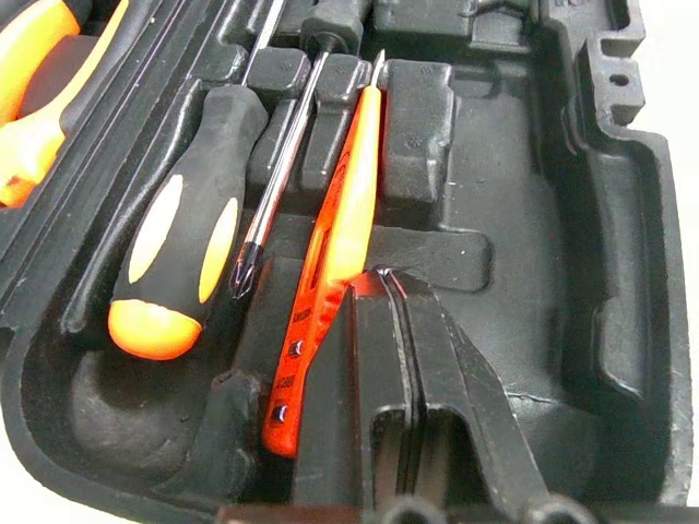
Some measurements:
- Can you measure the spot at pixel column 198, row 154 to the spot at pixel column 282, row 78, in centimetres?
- ~3.9 centimetres
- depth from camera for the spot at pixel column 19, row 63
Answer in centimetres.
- ~13.2 centimetres
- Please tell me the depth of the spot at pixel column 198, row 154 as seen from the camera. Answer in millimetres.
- ~114 millimetres
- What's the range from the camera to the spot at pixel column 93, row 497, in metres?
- ~0.078 metres
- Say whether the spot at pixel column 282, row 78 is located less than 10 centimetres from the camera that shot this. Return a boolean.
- False
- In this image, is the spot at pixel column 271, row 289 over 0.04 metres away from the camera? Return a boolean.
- True
